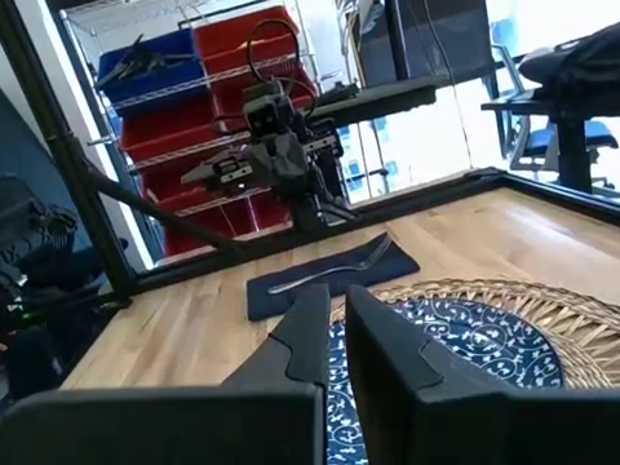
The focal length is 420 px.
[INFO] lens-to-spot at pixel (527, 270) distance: 47 centimeters.
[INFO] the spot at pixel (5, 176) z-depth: 251 centimeters.
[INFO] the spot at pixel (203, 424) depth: 3 centimeters.
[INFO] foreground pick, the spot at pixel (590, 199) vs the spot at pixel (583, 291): The spot at pixel (583, 291).
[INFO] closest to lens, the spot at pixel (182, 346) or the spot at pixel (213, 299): The spot at pixel (182, 346).
